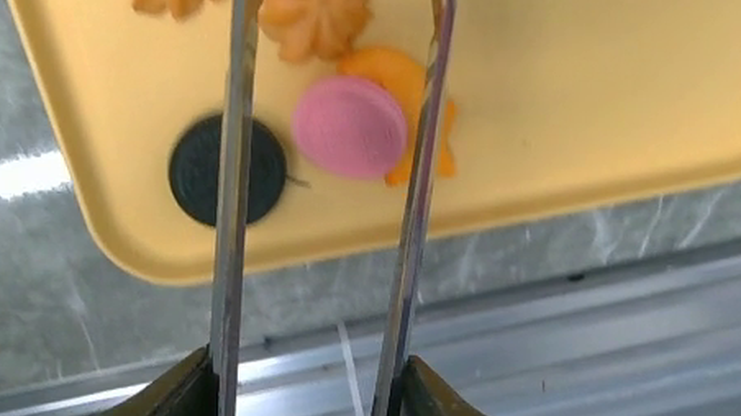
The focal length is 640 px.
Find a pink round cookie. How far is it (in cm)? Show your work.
Location: (348, 125)
Opposite edges: (301, 102), (402, 152)
Size in pixels = √((402 − 301)² + (152 − 102)²) = 113 px
Physical size ≈ 4.2 cm
Depth = focal length × physical size ÷ size in pixels = 640 × 4.2 ÷ 113 = 23.8 cm
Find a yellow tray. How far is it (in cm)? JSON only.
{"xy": [643, 31], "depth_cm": 25.6}
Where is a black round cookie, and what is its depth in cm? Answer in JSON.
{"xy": [195, 154], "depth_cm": 24.3}
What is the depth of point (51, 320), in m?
0.283
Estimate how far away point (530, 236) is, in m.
0.295
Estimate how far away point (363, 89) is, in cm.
22.9
